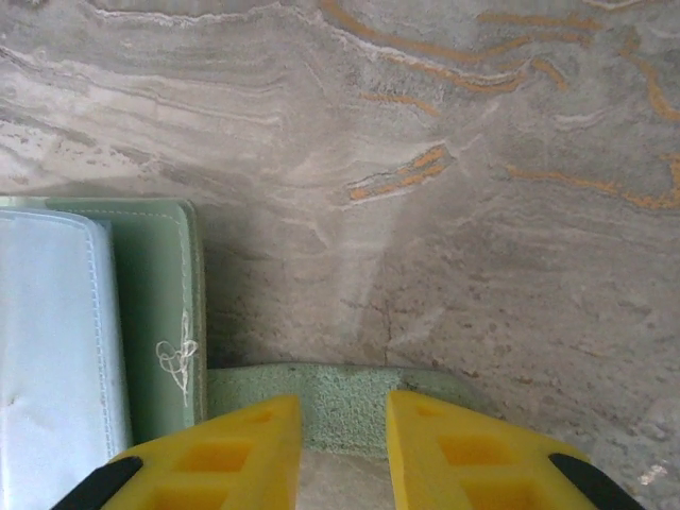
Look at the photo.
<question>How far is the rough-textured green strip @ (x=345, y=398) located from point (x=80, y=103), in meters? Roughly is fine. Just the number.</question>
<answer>0.11</answer>
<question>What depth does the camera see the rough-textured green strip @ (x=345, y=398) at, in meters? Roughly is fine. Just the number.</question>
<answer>0.10</answer>
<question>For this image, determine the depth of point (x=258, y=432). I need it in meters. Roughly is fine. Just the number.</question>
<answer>0.07</answer>
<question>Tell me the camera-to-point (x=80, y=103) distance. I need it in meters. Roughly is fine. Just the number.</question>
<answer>0.12</answer>
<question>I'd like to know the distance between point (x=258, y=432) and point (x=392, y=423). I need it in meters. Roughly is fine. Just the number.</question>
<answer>0.03</answer>
